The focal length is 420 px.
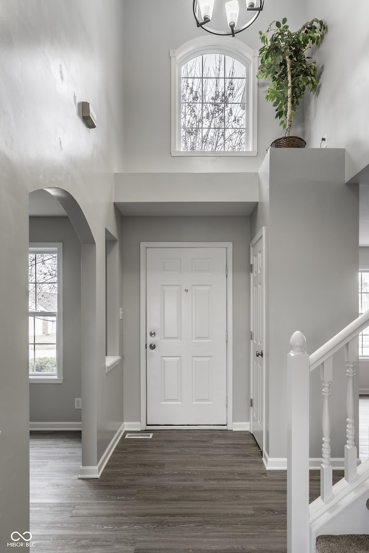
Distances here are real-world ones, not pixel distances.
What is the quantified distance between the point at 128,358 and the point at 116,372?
1.38ft

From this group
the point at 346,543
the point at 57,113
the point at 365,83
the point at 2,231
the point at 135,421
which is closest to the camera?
the point at 2,231

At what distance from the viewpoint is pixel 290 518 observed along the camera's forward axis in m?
2.04

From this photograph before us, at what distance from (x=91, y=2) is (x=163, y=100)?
1.56 meters

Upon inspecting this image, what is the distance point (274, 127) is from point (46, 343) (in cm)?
346

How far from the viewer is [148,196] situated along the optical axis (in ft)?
13.0

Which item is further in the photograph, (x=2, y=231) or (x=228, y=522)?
(x=228, y=522)

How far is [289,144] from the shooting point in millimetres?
3604

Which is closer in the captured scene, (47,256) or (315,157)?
(315,157)

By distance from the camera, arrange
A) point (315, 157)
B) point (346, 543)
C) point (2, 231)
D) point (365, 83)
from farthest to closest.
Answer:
point (315, 157)
point (365, 83)
point (346, 543)
point (2, 231)

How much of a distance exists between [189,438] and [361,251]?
4.19 m

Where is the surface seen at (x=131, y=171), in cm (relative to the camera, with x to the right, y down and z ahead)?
(-58, -116, 464)

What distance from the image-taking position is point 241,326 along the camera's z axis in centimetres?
454

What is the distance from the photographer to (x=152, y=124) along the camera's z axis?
15.3ft

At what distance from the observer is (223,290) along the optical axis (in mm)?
4574

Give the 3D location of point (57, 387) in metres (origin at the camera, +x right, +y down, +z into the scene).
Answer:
(-1.37, 1.20, 4.55)

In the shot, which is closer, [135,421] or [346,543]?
[346,543]

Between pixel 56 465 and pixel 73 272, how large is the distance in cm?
195

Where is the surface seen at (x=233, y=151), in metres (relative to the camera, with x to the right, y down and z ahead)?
(0.53, -1.36, 4.61)

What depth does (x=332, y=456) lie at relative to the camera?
134 inches

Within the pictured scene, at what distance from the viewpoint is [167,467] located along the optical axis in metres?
3.42

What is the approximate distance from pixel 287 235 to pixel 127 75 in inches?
106

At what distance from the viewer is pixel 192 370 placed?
4555mm
